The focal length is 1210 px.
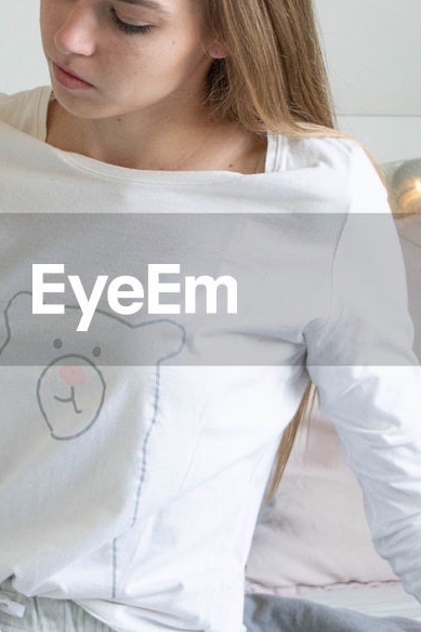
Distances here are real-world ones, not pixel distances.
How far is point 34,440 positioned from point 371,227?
362 millimetres

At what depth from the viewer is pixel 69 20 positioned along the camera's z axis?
986 mm

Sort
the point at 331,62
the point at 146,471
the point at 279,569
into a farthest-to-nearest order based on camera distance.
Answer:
the point at 331,62, the point at 279,569, the point at 146,471

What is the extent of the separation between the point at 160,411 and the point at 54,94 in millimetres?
311

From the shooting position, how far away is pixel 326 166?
111 centimetres

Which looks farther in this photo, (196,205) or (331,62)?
(331,62)

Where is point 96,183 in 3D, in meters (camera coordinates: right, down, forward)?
(-0.10, -0.12, 1.10)

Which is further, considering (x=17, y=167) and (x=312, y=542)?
(x=312, y=542)

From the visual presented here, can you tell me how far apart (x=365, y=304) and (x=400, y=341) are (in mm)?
46

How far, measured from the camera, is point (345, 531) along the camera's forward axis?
165 centimetres

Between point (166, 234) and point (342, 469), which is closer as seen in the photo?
point (166, 234)

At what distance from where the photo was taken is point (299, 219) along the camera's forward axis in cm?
110

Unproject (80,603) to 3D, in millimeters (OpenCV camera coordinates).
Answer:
(-109, 241, 1014)

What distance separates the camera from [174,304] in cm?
107

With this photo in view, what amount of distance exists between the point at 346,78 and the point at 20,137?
1145mm

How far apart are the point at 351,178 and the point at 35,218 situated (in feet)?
0.96

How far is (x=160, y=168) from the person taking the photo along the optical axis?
3.69 feet

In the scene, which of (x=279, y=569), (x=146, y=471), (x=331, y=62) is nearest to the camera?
(x=146, y=471)

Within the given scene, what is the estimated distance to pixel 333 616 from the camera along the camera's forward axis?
1.29 metres

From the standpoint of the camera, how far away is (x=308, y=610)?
51.1 inches

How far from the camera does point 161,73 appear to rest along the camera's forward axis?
1028mm

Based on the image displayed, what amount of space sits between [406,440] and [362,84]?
1.23 metres

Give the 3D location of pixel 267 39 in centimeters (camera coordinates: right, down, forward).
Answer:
(5, -25, 108)
